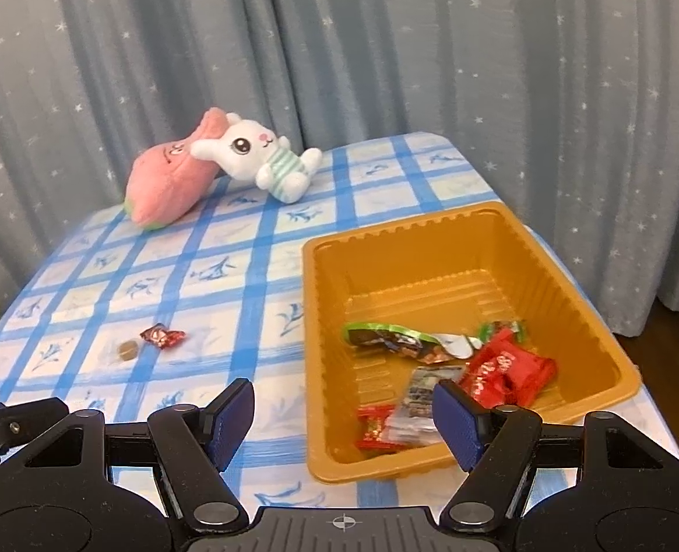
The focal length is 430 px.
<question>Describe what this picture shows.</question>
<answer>A gripper's two black fingers reach over a table with a blue and white checked cloth, where a yellow-orange tray holds wrapped snacks and two plush toys sit near the back.</answer>
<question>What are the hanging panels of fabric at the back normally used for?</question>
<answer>Covering windows or giving privacy</answer>
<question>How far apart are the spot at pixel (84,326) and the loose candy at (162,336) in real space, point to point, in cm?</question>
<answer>About 17.2 centimetres</answer>
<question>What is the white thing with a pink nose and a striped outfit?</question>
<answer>A plush bunny toy</answer>
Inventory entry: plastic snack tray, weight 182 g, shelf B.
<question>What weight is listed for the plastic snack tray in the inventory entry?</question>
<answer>182 g</answer>
